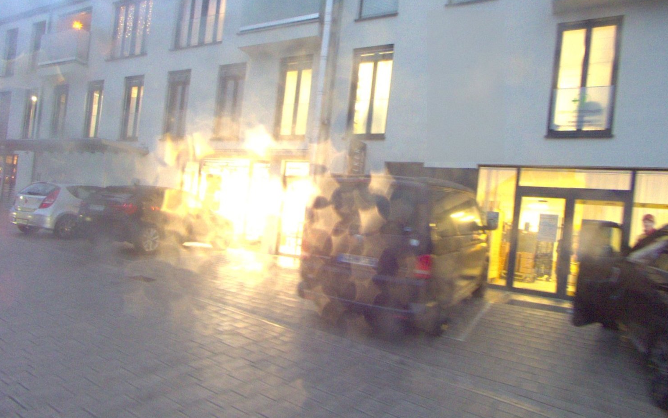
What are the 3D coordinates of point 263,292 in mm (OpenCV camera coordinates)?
(-1194, 1345, 7327)

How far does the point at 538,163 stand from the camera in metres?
10.1

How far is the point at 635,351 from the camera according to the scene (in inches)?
227

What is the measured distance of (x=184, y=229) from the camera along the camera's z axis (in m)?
10.7

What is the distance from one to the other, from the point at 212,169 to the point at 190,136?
1.48 m

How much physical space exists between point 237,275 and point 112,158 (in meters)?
11.7

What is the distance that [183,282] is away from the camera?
7.45 metres

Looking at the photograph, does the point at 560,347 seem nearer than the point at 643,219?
Yes

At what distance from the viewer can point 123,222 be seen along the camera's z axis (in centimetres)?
923

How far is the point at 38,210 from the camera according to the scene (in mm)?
10708

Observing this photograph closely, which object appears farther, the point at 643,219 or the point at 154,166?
the point at 154,166

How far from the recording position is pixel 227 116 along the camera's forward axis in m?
14.7

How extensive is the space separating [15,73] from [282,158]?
55.9ft

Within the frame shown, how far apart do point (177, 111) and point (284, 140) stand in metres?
6.24

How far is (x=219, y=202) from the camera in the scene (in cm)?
1485

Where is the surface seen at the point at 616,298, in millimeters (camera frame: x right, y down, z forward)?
(3647, 1117, 5938)

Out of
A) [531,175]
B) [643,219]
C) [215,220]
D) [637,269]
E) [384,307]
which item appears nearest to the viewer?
[384,307]

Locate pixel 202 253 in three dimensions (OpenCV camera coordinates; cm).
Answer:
(-334, 109, 1099)

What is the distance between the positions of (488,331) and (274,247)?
802cm

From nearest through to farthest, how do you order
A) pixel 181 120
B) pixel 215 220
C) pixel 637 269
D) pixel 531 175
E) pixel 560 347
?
pixel 560 347 → pixel 637 269 → pixel 531 175 → pixel 215 220 → pixel 181 120

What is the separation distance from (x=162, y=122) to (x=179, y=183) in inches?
93.6

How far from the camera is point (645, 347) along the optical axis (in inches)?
198

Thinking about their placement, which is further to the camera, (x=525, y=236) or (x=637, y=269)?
(x=525, y=236)
